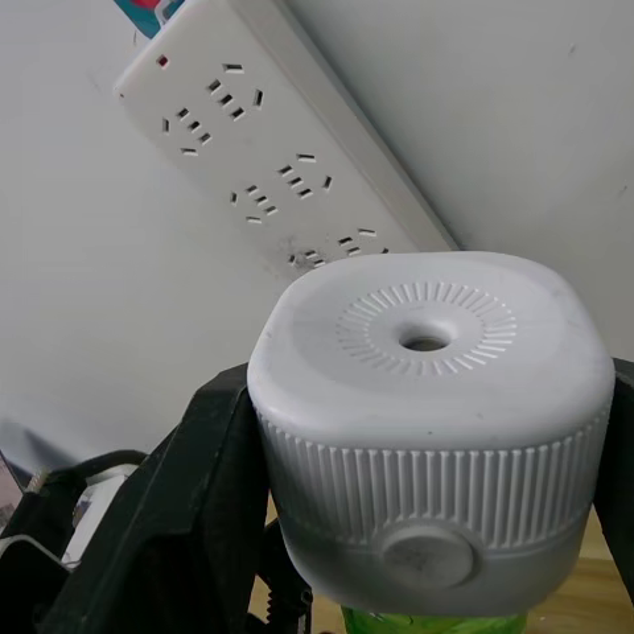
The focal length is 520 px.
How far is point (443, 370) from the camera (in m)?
0.074
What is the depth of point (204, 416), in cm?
7.3
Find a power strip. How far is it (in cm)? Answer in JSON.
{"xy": [233, 91], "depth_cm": 20.3}
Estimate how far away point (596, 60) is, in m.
0.183
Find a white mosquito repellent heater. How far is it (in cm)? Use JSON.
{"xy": [432, 388], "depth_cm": 7.0}
